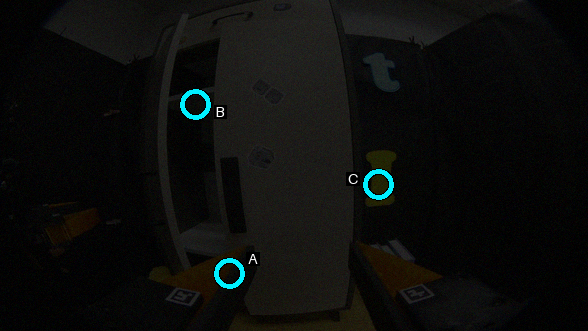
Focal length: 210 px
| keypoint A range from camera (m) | 0.105 |
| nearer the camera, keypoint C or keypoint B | keypoint B |
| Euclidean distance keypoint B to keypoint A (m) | 0.551 |
